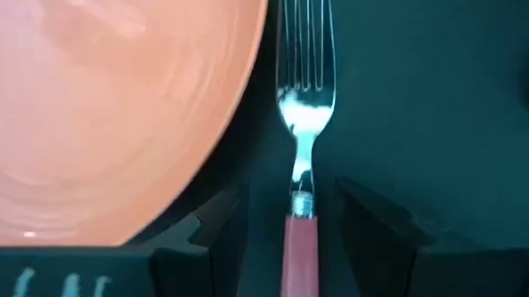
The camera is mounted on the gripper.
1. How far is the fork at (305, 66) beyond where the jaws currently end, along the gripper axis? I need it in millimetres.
approx. 41 mm
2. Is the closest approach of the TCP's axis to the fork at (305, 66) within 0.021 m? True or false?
false
